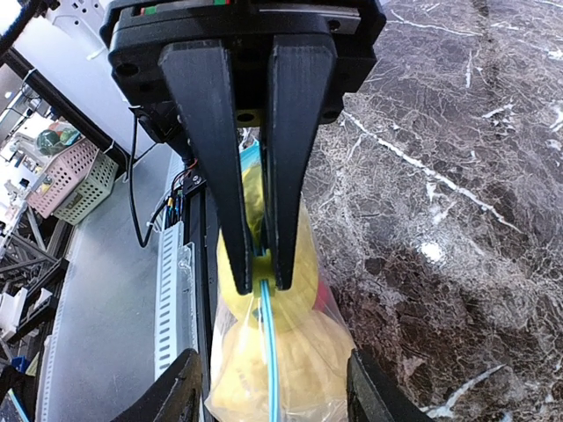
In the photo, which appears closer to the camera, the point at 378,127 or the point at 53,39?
the point at 378,127

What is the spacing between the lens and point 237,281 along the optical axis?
91 mm

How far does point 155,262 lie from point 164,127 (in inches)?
7.86

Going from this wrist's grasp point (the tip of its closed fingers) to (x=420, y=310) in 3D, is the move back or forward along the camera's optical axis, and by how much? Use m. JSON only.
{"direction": "forward", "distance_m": 0.094}

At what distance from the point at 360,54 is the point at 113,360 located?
427 millimetres

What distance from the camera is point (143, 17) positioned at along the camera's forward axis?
0.075 meters

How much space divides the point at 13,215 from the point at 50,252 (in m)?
0.658

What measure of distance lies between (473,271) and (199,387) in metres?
0.191

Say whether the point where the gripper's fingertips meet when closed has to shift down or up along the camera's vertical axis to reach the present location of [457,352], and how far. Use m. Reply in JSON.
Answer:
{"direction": "down", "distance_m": 0.040}

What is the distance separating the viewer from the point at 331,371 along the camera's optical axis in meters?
0.104

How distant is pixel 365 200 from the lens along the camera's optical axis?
269mm

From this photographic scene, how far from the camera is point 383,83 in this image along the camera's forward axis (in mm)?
352

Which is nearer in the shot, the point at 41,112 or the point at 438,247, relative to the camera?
the point at 438,247

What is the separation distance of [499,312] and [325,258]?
15.0cm

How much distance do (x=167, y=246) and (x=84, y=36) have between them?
0.309 m

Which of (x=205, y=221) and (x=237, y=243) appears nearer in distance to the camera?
(x=237, y=243)

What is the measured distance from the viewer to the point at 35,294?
636 mm

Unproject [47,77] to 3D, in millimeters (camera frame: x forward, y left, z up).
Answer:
(510, 520, 307)

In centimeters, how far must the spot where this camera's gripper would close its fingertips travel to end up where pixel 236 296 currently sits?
2.8

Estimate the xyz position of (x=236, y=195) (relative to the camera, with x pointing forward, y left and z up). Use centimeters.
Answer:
(8.5, 1.0, 0.4)

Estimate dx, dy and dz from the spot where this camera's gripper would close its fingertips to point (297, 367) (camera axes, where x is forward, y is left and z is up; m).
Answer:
(0.007, -0.009, -0.006)

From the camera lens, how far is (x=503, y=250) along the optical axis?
0.566 feet

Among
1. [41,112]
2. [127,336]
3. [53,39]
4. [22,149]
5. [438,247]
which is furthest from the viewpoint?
[22,149]

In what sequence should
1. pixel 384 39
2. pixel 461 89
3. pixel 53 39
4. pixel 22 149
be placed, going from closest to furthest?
pixel 461 89, pixel 384 39, pixel 53 39, pixel 22 149

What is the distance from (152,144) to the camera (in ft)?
2.304

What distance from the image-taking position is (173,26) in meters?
0.075

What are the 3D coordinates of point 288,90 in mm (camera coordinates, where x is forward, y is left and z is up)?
(80, -4, 34)
